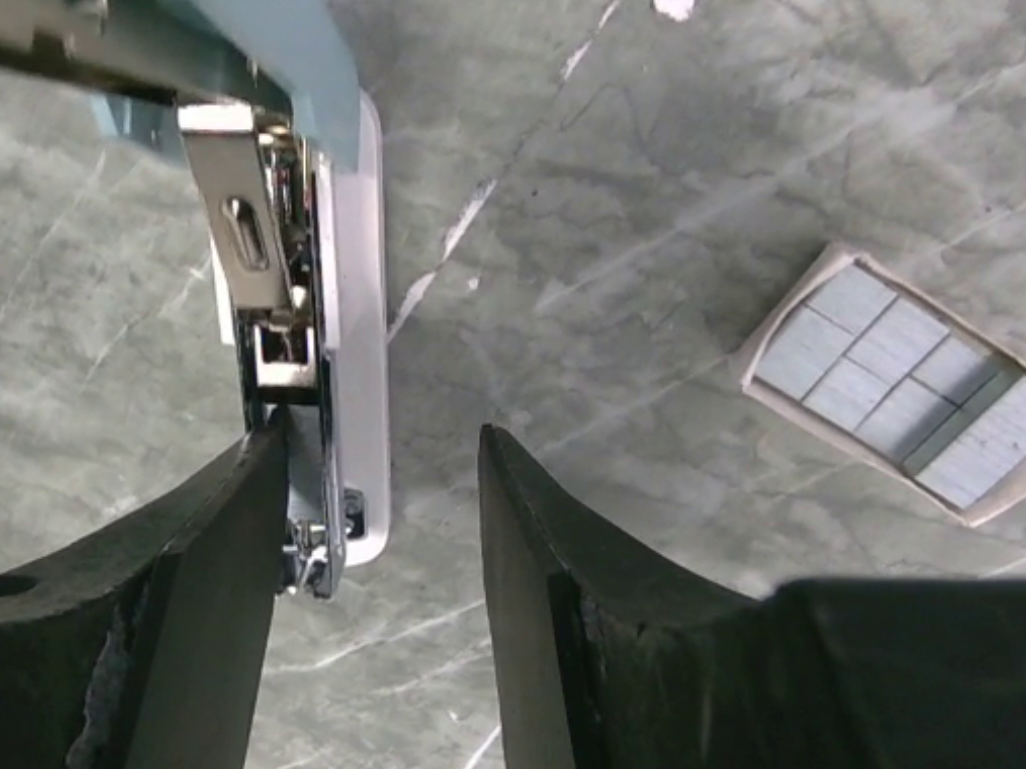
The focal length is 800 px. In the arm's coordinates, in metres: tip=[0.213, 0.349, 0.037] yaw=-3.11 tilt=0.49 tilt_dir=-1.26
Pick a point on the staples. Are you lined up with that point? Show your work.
Staples: at (901, 385)
Where the gripper would land: (394, 407)
Error right in the image ≈ 0.096 m
Error up in the image ≈ 0.009 m
Image right, in the arm's axes = (cos(yaw), sin(yaw)) = (cos(-3.11), sin(-3.11)) = (-1.000, -0.032)
Image up, in the arm's axes = (-sin(yaw), cos(yaw)) = (0.032, -1.000)
Move = error right * image right + error up * image up = 0.096 * (-1.000, -0.032) + 0.009 * (0.032, -1.000) = (-0.096, -0.012) m
New position = tip + move = (0.213, 0.349) + (-0.096, -0.012) = (0.117, 0.337) m
Distance to move = sqrt((-0.096)^2 + (-0.012)^2) = 0.097 m
Lined up (within 0.02 m)? 0.097 >= 0.02, so no
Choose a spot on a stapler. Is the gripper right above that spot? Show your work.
Stapler: at (345, 328)
Where the gripper would land: (394, 407)
Error right in the image ≈ -0.007 m
Error up in the image ≈ 0.020 m
Image right, in the arm's axes = (cos(yaw), sin(yaw)) = (cos(-3.11), sin(-3.11)) = (-1.000, -0.032)
Image up, in the arm's axes = (-sin(yaw), cos(yaw)) = (0.032, -1.000)
Move = error right * image right + error up * image up = -0.007 * (-1.000, -0.032) + 0.020 * (0.032, -1.000) = (0.008, -0.020) m
New position = tip + move = (0.213, 0.349) + (0.008, -0.020) = (0.221, 0.329) m
Distance to move = sqrt(0.008^2 + (-0.020)^2) = 0.022 m
Lined up (within 0.02 m)? 0.022 >= 0.02, so no
